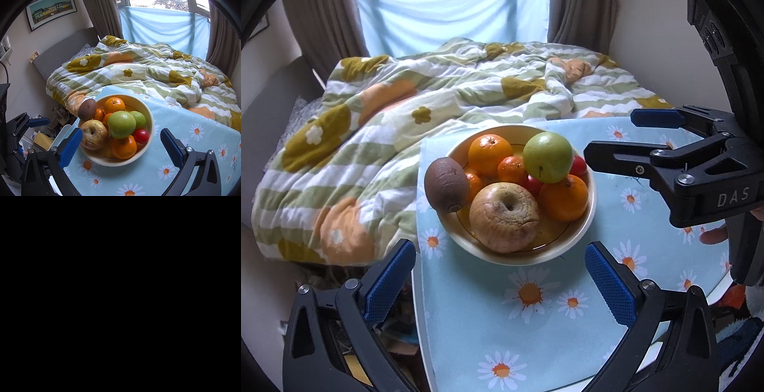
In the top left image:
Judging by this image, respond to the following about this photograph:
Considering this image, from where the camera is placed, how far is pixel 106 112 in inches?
9.39

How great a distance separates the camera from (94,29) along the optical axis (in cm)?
111.4

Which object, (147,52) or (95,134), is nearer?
(95,134)

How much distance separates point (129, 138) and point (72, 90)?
670 millimetres

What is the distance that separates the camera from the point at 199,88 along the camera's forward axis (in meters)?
0.436

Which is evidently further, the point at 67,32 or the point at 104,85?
the point at 67,32

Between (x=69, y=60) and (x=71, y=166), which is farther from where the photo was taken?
(x=69, y=60)

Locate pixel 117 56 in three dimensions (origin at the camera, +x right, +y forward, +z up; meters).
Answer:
(-0.031, 0.715, 0.396)

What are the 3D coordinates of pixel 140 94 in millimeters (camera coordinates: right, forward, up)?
(72, 331, 33)

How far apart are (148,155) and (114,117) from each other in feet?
0.419

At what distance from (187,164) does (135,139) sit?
144 millimetres

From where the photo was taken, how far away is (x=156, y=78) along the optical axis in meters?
0.592

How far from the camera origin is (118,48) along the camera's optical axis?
76.4 centimetres

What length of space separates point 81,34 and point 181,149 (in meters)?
1.531

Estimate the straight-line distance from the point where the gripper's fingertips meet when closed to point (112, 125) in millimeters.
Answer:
37

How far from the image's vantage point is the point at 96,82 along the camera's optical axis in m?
0.669

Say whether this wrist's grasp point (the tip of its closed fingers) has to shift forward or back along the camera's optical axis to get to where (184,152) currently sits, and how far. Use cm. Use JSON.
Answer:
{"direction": "back", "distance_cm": 7.0}

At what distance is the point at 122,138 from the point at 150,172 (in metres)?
0.115

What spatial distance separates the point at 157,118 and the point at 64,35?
4.650 ft

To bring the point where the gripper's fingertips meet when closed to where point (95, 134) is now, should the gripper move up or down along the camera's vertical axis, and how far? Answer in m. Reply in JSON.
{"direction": "down", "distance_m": 0.030}

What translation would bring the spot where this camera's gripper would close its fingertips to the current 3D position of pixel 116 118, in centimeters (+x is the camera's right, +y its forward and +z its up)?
(-0.8, 3.5, 0.9)

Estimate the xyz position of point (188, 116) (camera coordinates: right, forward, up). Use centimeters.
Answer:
(20.4, 21.9, -4.2)

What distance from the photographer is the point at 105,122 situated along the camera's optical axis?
0.207 m

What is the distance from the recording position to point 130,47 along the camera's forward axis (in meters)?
0.698

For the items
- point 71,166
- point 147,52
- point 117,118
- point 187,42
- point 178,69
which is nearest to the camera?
point 117,118

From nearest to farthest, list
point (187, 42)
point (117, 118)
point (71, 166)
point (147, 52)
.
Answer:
point (117, 118)
point (71, 166)
point (147, 52)
point (187, 42)

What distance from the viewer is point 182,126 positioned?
0.685 feet
